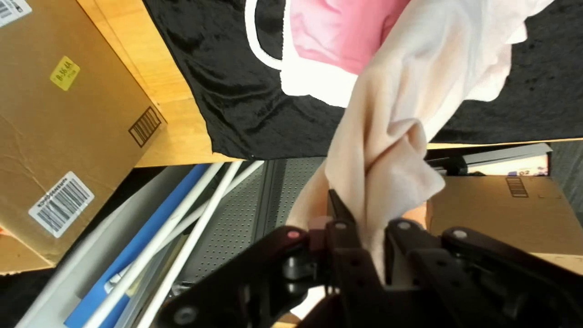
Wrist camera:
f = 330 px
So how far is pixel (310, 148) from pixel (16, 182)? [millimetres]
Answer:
My estimate is 422 millimetres.
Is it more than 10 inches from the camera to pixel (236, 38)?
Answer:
Yes.
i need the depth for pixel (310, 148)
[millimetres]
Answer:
612 millimetres, roughly.
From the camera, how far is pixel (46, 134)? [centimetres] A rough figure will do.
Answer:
Approximately 43 centimetres.
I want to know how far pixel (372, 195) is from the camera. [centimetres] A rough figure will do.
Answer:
About 15 centimetres from the camera.
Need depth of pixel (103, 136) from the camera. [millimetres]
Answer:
511 millimetres, roughly.
